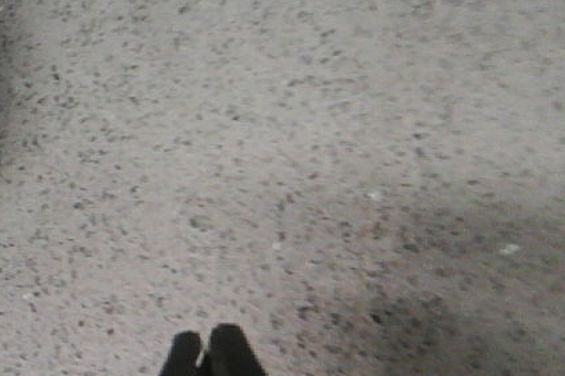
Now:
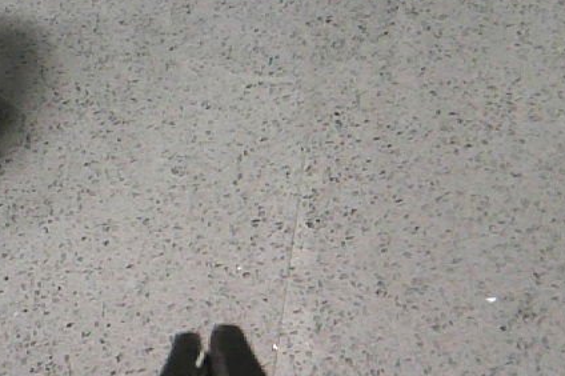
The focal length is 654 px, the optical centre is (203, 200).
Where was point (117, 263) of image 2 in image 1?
[128, 366]
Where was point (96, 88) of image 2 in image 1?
[81, 78]
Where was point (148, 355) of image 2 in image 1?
out of view
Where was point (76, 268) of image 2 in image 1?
[76, 370]
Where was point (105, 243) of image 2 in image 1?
[111, 334]
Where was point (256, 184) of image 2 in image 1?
[306, 252]
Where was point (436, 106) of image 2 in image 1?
out of view
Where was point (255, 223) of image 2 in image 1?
[306, 315]
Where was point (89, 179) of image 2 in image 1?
[83, 231]
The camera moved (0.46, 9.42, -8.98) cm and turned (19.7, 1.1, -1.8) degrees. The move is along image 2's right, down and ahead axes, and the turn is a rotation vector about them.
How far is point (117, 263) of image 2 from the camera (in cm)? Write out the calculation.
In image 1: (128, 366)
Lens distortion: small
Corrected for the turn = (128, 366) rotated by (-19.7, -1.1, 1.8) degrees = (91, 638)
Shift in y = 638 - 263 = 375 px
Pixels from centre = 638 - 200 = 438 px
Depth = (focal length * move down - pixels from centre * move ahead) / shift = (654 * 9.42 - 438 * (-8.98)) / 375 = (6160.68 - (-3933.24)) / 375 = 10093.92 / 375 = 26.9 cm
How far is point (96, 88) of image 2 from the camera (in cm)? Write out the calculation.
In image 1: (81, 78)
Lens distortion: small
Corrected for the turn = (81, 78) rotated by (-19.7, -1.1, 1.8) degrees = (69, 301)
Shift in y = 301 - 88 = 213 px
Pixels from centre = 301 - 200 = 101 px
Depth = (focal length * move down - pixels from centre * move ahead) / shift = (654 * 9.42 - 101 * (-8.98)) / 213 = (6160.68 - (-906.98)) / 213 = 7067.66 / 213 = 33.2 cm
